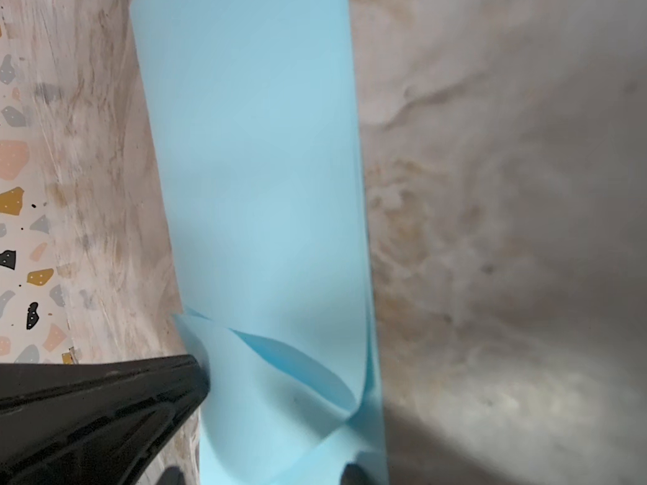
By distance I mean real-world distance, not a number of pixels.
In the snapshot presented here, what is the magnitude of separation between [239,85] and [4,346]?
29.27 inches

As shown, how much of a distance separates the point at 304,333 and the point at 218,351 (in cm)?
5.4

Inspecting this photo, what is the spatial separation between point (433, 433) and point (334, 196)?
0.143 feet

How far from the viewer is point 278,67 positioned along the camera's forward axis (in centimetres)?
8.5

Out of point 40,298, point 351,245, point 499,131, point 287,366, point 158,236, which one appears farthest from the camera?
point 40,298

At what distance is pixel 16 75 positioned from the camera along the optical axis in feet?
1.69

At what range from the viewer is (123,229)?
217mm

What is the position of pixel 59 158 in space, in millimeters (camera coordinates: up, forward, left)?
(72, 353, 243)

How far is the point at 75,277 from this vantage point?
42.6 cm

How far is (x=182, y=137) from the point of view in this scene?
0.13m

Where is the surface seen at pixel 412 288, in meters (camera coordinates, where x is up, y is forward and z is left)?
(-0.007, 0.074, -0.014)

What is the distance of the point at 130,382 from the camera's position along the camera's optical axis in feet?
0.43

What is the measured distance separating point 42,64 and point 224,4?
33.8 cm

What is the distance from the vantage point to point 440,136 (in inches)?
2.53

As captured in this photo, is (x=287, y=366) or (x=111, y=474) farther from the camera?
(x=111, y=474)

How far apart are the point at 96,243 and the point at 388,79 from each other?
28.3 cm

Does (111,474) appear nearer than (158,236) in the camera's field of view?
Yes

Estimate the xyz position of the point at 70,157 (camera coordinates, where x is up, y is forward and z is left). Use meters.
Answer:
(0.064, 0.309, 0.203)

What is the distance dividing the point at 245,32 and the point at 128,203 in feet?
0.45

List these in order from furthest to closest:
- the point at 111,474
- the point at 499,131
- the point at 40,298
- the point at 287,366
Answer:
the point at 40,298 → the point at 111,474 → the point at 287,366 → the point at 499,131

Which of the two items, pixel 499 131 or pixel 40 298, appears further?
pixel 40 298

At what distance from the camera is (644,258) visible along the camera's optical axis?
0.163ft

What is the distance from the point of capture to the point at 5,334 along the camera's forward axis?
610mm
